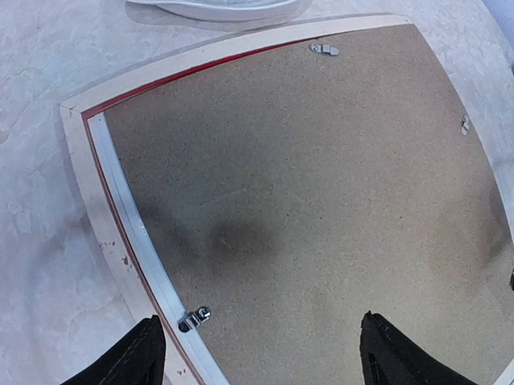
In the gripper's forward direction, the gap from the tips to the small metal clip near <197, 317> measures 0.048 meters.
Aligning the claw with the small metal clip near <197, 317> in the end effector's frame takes 0.038 meters to the left and 0.052 meters down.
